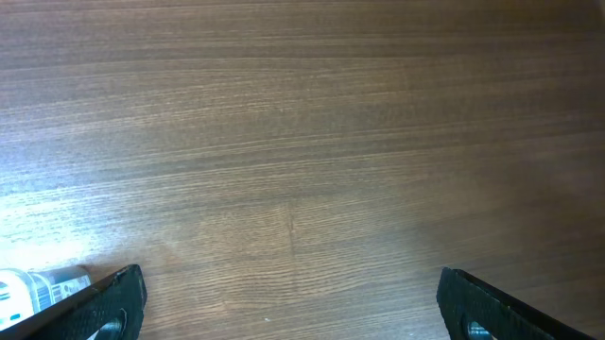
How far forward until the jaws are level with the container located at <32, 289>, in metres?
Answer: 0.097 m forward.
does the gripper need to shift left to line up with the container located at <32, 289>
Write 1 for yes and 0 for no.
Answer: 1
